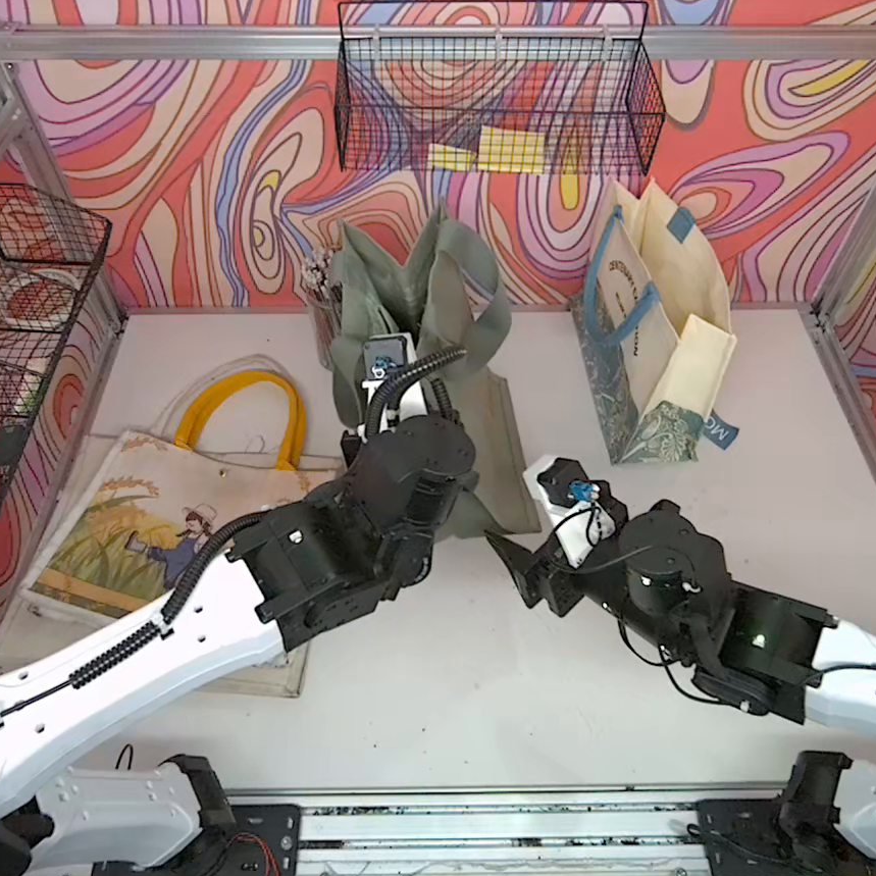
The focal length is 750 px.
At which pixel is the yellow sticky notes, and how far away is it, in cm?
(497, 149), 93.4 cm
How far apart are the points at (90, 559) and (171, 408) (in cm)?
25.4
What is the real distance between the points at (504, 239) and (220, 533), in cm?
79.5
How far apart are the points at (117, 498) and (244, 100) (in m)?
0.547
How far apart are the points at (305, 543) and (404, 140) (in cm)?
70.7
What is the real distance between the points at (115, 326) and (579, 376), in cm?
76.7
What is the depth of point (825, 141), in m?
1.044
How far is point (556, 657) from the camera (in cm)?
88.6
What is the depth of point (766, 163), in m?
1.061
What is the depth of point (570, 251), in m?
1.191
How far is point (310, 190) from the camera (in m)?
1.102
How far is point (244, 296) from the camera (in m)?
1.254
